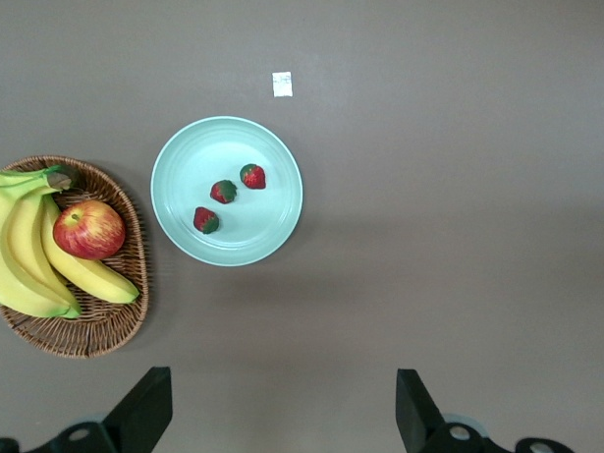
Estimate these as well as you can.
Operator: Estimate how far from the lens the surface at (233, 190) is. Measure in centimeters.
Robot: 50.8 centimeters
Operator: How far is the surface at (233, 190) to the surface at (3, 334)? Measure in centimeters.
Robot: 40.6 centimeters
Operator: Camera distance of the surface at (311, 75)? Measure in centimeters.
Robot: 50.0 centimeters
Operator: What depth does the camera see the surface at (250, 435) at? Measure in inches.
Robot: 23.9 inches
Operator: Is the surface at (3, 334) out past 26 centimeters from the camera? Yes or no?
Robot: yes
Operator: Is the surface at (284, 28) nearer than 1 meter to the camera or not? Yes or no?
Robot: yes
